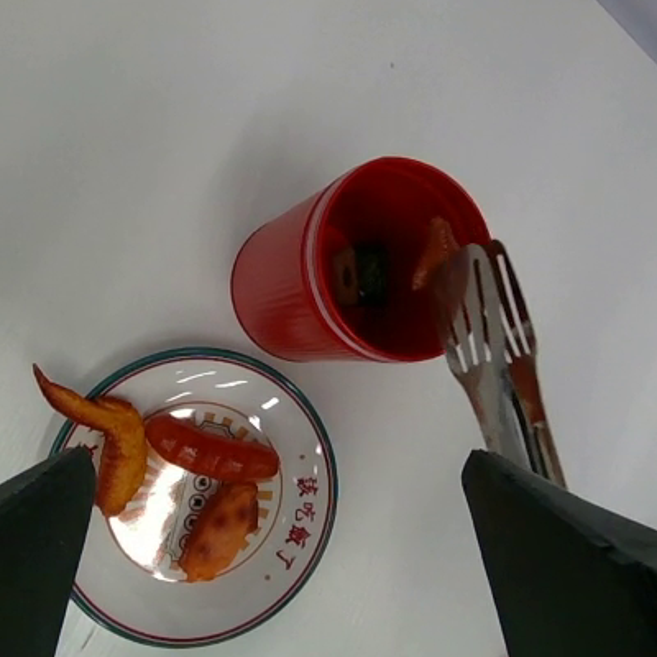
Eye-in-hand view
If one sentence says the red sausage is not left of centre and another says the red sausage is not right of centre, which sentence is correct, the second or the first?
the second

Should a rope on the red sausage be pulled leftwards to centre it in the frame?
no

